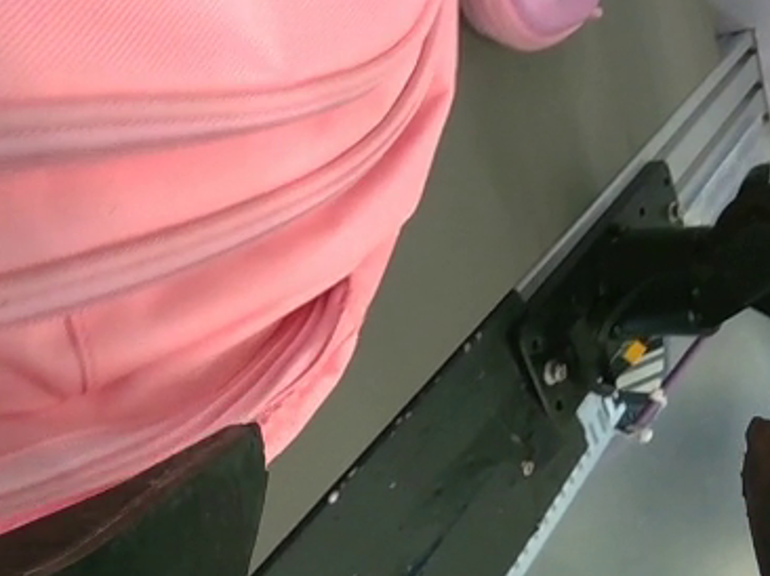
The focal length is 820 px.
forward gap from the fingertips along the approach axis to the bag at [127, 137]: 4.7 centimeters
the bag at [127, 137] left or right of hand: left
